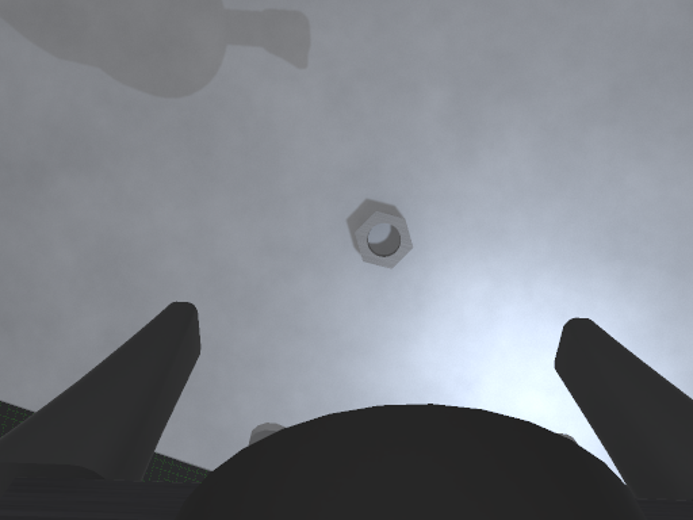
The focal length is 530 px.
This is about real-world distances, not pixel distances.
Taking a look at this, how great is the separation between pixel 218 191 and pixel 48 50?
5.73 inches

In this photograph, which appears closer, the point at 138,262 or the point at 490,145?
the point at 490,145

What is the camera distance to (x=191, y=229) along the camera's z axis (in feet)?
1.161

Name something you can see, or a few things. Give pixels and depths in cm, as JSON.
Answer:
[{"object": "nut", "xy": [383, 257], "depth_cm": 32.9}]

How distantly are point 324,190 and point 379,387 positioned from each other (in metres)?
0.135

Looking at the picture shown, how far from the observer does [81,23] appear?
347mm

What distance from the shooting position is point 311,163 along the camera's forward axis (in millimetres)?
344

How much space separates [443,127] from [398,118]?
0.094ft

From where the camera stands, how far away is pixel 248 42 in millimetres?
340

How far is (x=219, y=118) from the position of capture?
346 mm

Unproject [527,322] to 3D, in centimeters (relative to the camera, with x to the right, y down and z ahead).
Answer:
(11.6, 4.0, 34.2)

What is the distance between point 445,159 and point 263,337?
16.7 centimetres

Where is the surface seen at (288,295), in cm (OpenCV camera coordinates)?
(-3.8, 2.4, 35.3)

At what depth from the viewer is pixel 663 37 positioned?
1.054ft

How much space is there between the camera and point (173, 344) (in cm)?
10.1

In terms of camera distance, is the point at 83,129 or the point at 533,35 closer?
the point at 533,35

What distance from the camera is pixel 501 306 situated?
343 millimetres
